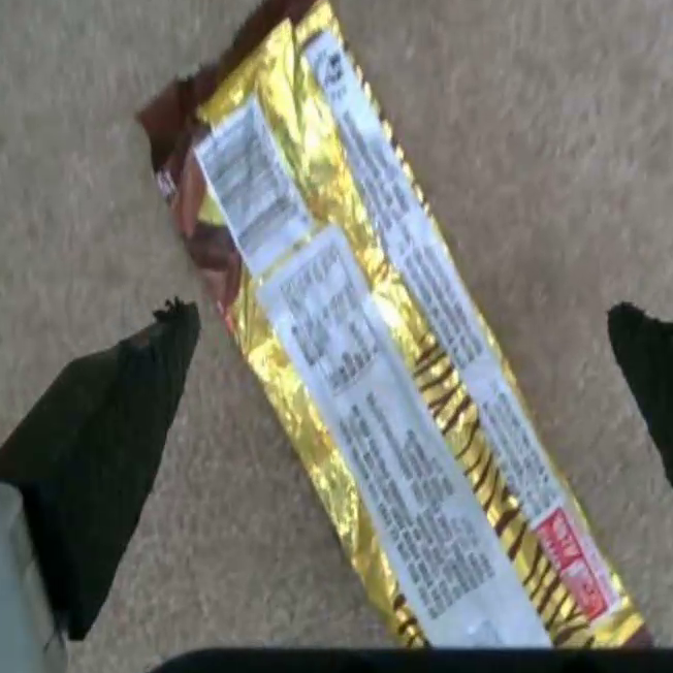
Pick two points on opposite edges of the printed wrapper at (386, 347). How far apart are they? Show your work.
Real size ≈ 7.5 cm
Opposite edges: (272, 405), (473, 304)
Size in the image = √((473 − 272)² + (405 − 304)²) = 225 px
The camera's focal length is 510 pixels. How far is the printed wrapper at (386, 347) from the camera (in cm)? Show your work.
Distance from the camera = focal length × real size ÷ size in the image = 510 × 7.5 ÷ 225 = 17.0 cm
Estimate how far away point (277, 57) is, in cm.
17.8
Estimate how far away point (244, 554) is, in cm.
17.3
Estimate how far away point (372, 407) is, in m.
0.174
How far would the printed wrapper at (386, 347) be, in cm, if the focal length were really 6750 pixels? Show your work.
Distance from the camera = focal length × real size ÷ size in the image = 6750 × 7.5 ÷ 225 = 225.0 cm
